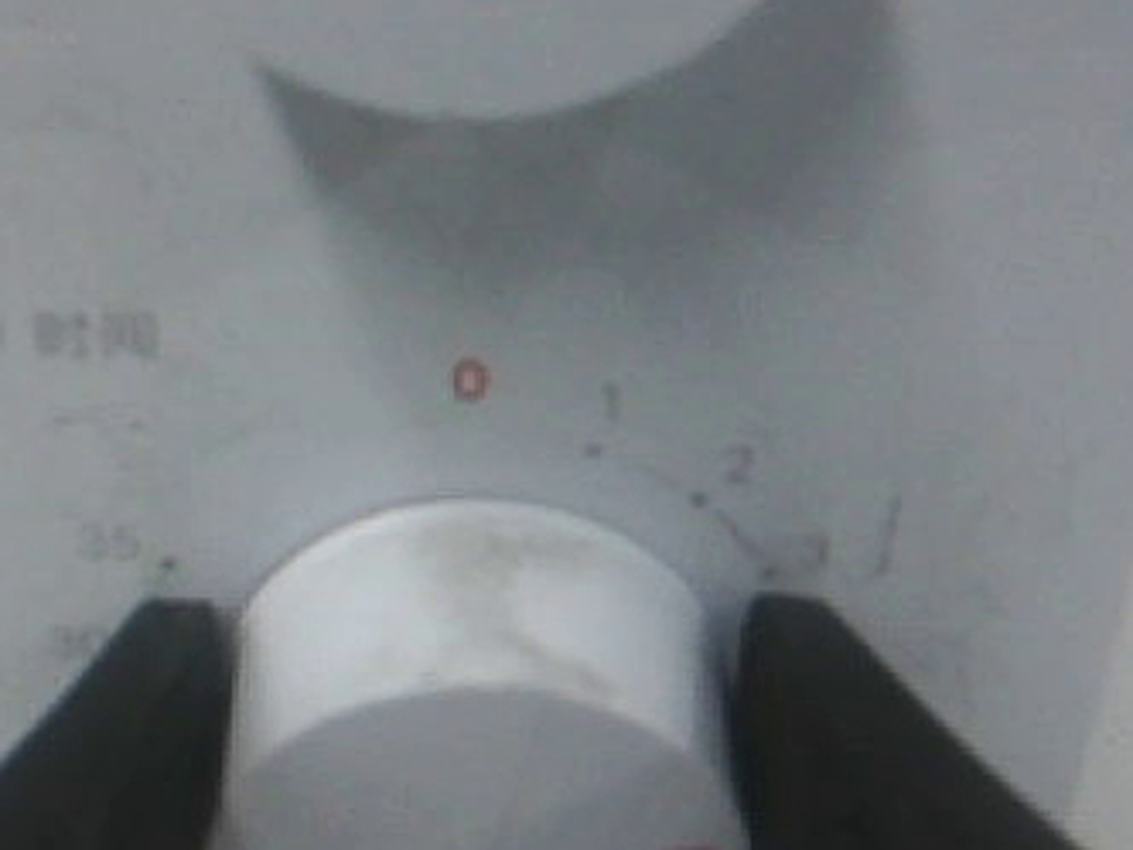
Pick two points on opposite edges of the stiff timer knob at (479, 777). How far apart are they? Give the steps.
Physical size ≈ 3.2 cm
Edges: (230, 747), (734, 809)
Apparent size = √((734 − 230)² + (809 − 747)²) = 508 px
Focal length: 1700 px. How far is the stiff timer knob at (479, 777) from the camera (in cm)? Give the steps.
Depth = focal length × physical size ÷ apparent size = 1700 × 3.2 ÷ 508 = 10.7 cm
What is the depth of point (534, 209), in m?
0.105
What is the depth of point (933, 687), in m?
0.125
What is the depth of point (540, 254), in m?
0.106
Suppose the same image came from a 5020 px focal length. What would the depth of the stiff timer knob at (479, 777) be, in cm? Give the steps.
Depth = focal length × physical size ÷ apparent size = 5020 × 3.2 ÷ 508 = 31.6 cm
